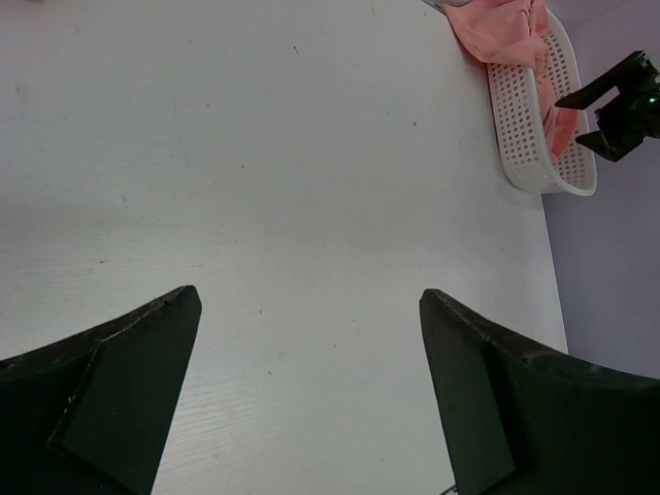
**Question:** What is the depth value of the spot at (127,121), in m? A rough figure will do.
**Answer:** Approx. 0.32 metres.

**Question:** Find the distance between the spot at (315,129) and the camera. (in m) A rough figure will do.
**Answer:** Approx. 0.45 metres.

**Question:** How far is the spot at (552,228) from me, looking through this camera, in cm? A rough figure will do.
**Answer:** Approx. 84 centimetres.

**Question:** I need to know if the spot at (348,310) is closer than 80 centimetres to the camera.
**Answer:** Yes.

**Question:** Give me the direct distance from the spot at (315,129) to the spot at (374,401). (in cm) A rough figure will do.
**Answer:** Approx. 31 centimetres.

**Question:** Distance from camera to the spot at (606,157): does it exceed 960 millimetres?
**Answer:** No.

